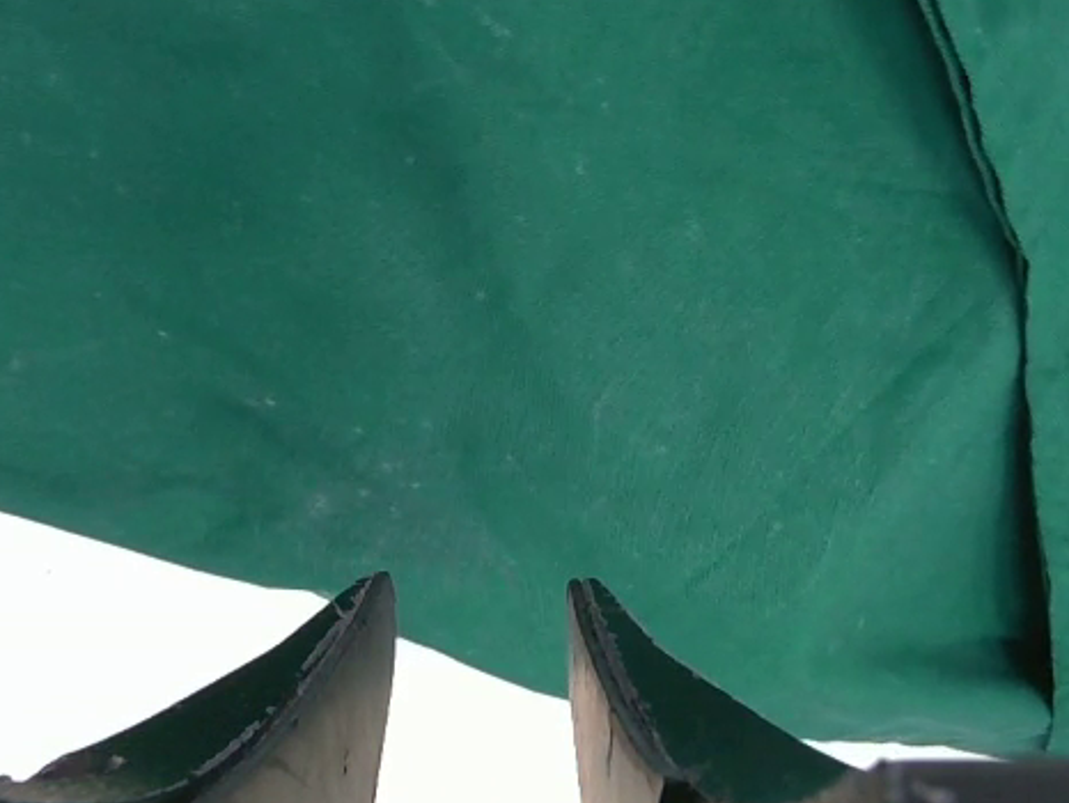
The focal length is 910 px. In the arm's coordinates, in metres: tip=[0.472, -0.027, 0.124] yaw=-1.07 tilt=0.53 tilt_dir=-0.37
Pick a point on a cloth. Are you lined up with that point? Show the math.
Cloth: pixel (730, 274)
Spot straight below the gripper: (343, 372)
Error right in the picture ~ 0.093 m
Error up in the picture ~ 0.021 m
Picture right, in the arm's axes = (cos(yaw), sin(yaw)) = (cos(-1.07), sin(-1.07)) = (0.480, -0.877)
Picture up, in the arm's axes = (-sin(yaw), cos(yaw)) = (0.877, 0.480)
Move = error right * picture right + error up * picture up = 0.093 * (0.480, -0.877) + 0.021 * (0.877, 0.480) = (0.063, -0.071) m
New position = tip + move = (0.472, -0.027) + (0.063, -0.071) = (0.535, -0.098) m
Length of the move = sqrt(0.063**2 + (-0.071)**2) = 0.095 m
Lined up (within 0.02 m)? 0.095 >= 0.02, so no
